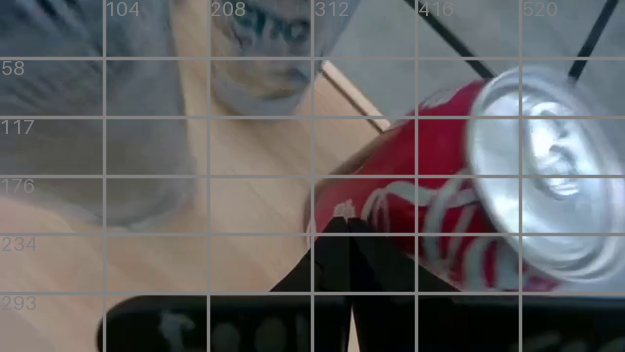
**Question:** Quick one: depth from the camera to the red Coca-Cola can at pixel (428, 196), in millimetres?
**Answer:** 88 mm

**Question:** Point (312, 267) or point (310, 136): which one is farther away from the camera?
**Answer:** Point (310, 136)

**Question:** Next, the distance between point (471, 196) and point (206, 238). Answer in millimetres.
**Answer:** 126 mm

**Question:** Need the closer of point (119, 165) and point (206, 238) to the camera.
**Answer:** Point (119, 165)

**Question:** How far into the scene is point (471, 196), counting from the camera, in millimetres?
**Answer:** 79 mm

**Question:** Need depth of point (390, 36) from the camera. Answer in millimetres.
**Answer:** 1435 mm

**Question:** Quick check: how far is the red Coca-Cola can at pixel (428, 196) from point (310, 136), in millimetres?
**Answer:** 115 mm

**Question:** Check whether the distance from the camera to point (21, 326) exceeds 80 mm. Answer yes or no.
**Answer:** Yes

